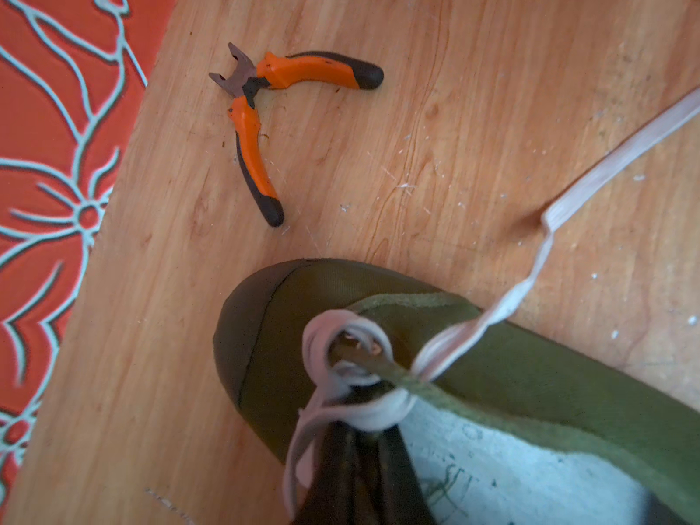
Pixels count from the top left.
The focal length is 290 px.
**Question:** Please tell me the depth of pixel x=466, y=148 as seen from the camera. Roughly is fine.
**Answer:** 16 cm.

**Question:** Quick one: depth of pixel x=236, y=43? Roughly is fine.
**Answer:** 28 cm.

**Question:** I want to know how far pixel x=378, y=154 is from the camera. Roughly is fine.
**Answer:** 19 cm.

